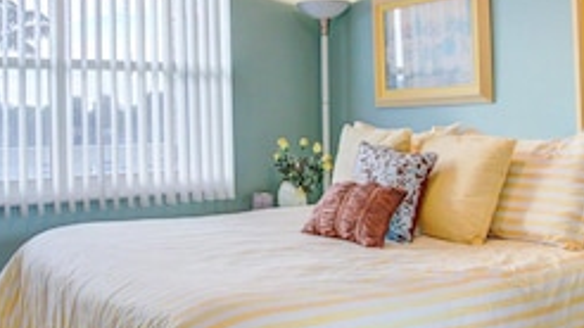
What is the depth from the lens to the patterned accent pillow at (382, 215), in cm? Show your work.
Edge pixels: (377, 183), (377, 247)
Physical size across the view ~ 24.0 cm
Apparent size = 247 - 183 = 64 px
Focal length ~ 680 px
Distance = focal length * physical size / apparent size = 680 * 24.0 / 64 = 255.0 cm
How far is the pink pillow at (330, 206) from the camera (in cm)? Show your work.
Edge pixels: (340, 182), (322, 236)
Physical size across the view ~ 23.2 cm
Apparent size = sqrt((340 - 322)**2 + (236 - 182)**2) = 57 px
Distance = focal length * physical size / apparent size = 680 * 23.2 / 57 = 276.8 cm
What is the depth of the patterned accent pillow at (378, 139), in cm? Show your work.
Edge pixels: (337, 148), (409, 148)
Physical size across the view ~ 34.5 cm
Apparent size = 409 - 337 = 72 px
Distance = focal length * physical size / apparent size = 680 * 34.5 / 72 = 325.8 cm
